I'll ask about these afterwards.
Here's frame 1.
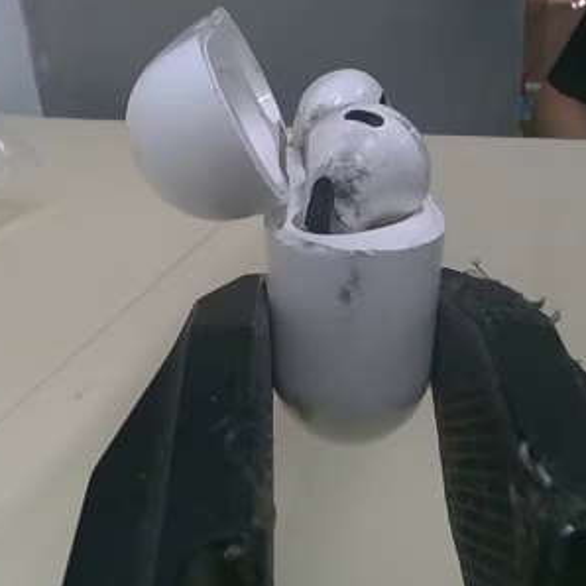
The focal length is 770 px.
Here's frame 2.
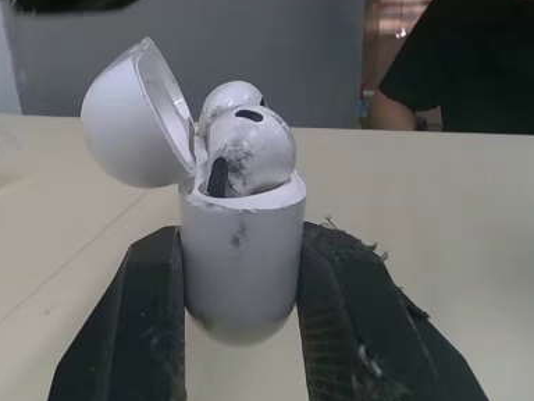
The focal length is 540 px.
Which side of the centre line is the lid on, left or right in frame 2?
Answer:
Left.
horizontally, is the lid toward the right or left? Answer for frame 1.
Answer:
Left.
